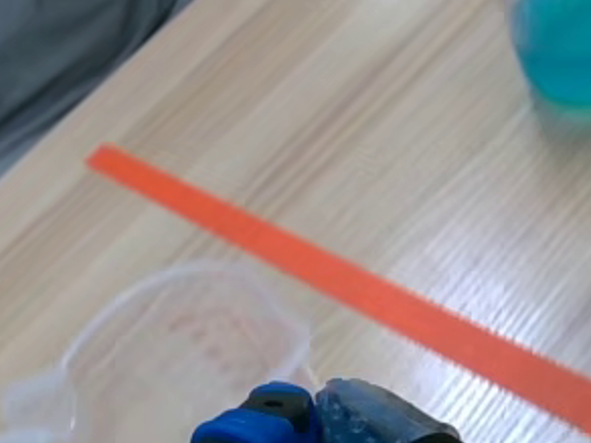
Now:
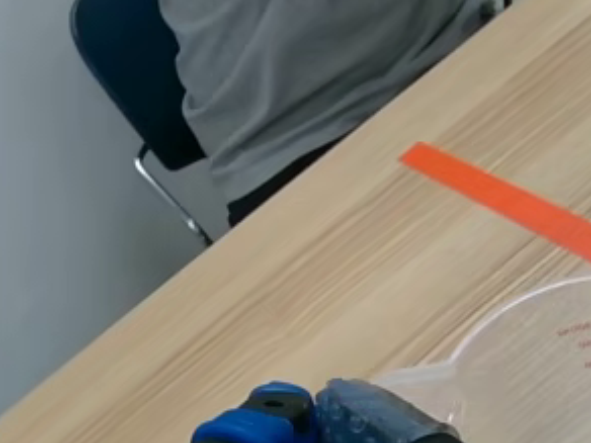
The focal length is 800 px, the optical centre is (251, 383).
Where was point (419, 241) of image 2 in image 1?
[101, 244]
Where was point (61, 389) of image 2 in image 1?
out of view
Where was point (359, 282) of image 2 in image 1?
[44, 289]
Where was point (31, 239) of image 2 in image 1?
out of view
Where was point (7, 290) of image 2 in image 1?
out of view
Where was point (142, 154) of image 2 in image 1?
out of view
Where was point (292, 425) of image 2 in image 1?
on the gripper
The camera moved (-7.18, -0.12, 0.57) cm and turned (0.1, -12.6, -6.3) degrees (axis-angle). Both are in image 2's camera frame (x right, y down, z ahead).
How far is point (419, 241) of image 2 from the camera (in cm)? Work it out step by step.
Same point in image 1: (101, 244)
Lens distortion: small
Without the rotation = (101, 244) rotated by (-0.1, 12.6, 6.3) degrees = (294, 242)
Disparity in x = 294 − 419 = -125 px
Pixels from centre = 294 − 251 = 43 px
Depth = (focal length × move right − pixels from centre × move ahead) ÷ disparity = (800 × (-7.18) − 43 × 0.57) ÷ (-125) = (-5744 − 24.51) ÷ (-125) = -5768.51 ÷ (-125) = 46.1 cm
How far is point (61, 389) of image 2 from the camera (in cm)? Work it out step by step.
Same point in image 1: out of view, so can't triangulate
Estimated depth ≈ 54.8 cm
